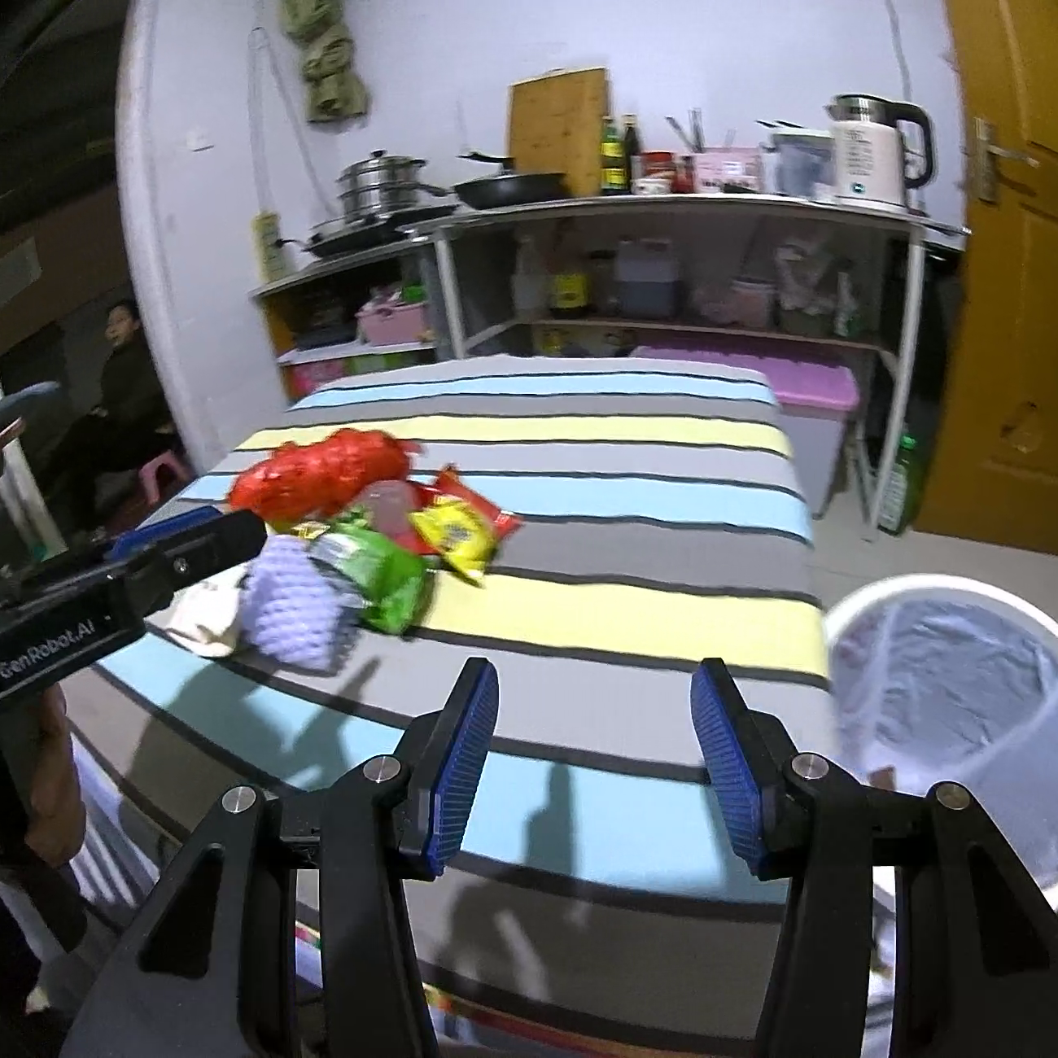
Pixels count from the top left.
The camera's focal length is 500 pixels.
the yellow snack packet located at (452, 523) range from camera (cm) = 27
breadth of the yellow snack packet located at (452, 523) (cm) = 3
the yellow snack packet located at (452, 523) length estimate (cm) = 5
